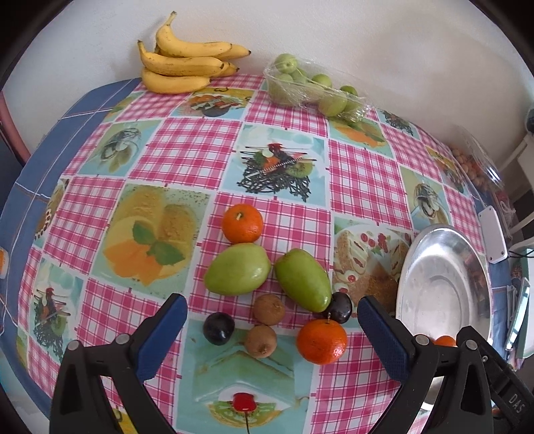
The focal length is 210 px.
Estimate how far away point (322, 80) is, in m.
0.294
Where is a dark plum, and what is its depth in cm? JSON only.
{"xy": [217, 329], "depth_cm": 13.8}
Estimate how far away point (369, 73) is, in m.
0.294
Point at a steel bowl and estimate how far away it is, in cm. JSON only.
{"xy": [436, 277], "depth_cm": 20.2}
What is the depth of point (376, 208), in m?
0.231
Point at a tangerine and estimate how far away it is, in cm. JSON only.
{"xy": [242, 225], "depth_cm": 16.8}
